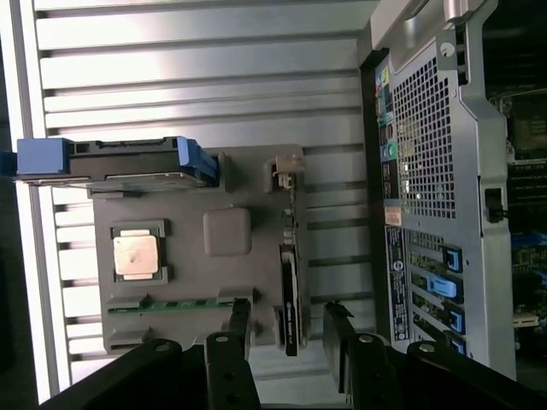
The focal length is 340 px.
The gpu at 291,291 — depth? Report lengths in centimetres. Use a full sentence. The distance between the lens and the gpu at 291,291 is 27.8 cm.
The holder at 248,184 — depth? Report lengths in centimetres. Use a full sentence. The distance between the lens and the holder at 248,184 is 35.0 cm.
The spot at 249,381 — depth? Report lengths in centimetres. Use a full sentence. The distance between the lens and the spot at 249,381 is 8.0 cm.
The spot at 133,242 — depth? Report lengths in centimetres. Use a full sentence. The distance between the lens and the spot at 133,242 is 33.0 cm.
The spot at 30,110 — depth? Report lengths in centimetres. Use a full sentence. The distance between the lens and the spot at 30,110 is 34.6 cm.
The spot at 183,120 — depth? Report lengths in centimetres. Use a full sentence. The distance between the lens and the spot at 183,120 is 35.2 cm.
